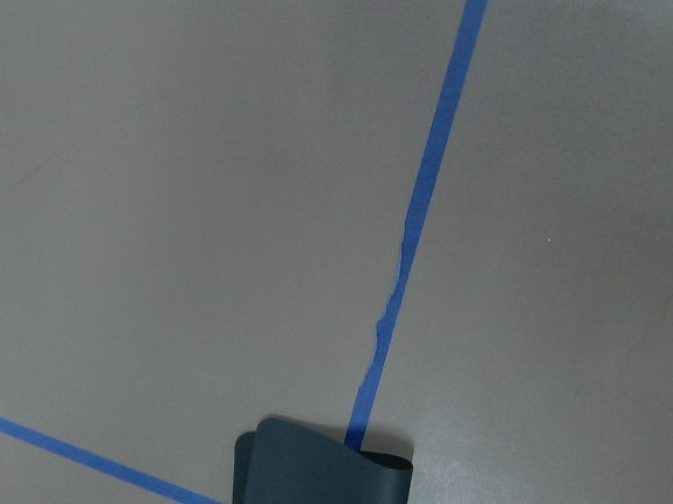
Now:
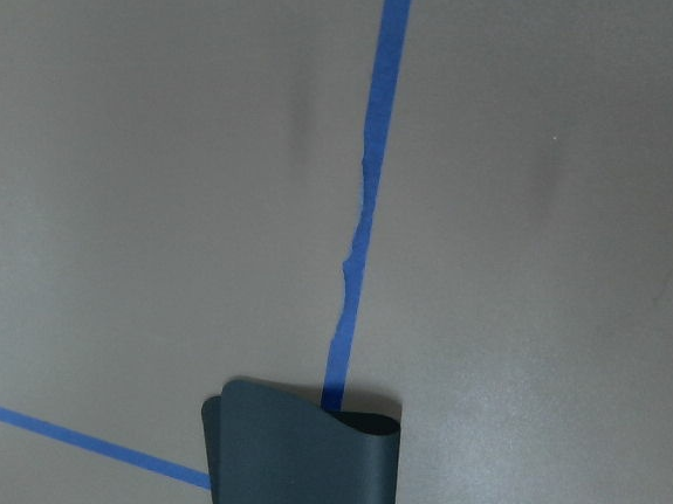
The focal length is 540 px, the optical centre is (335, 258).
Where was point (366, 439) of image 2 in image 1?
[384, 475]
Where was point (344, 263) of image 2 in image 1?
[378, 322]
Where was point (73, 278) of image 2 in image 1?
[136, 318]
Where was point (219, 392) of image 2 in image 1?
[254, 428]
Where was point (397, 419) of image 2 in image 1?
[409, 459]
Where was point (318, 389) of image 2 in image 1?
[343, 430]
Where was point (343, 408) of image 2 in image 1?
[362, 448]
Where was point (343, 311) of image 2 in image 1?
[372, 363]
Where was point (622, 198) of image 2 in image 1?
[597, 289]
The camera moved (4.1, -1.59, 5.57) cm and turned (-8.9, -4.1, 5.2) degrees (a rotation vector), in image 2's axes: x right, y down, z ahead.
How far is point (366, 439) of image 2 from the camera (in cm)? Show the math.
Match in image 1: (384, 475)
Lens distortion: small
Without the rotation = (384, 475) rotated by (8.9, 4.1, -5.2) degrees = (435, 378)
Shift in x = 435 - 366 = 69 px
Pixels from centre = 435 - 335 = 100 px
Depth = (focal length × move right - pixels from centre × move ahead) / shift = (540 × 4.1 - 100 × 5.57) / 69 = (2214 - 557) / 69 = 1657 / 69 = 24.0 cm
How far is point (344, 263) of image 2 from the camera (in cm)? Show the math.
Match in image 1: (378, 322)
Lens distortion: small
Without the rotation = (378, 322) rotated by (8.9, 4.1, -5.2) degrees = (419, 232)
Shift in x = 419 - 344 = 75 px
Pixels from centre = 419 - 335 = 84 px
Depth = (focal length × move right - pixels from centre × move ahead) / shift = (540 × 4.1 - 84 × 5.57) / 75 = (2214 - 467.88) / 75 = 1746.12 / 75 = 23.3 cm
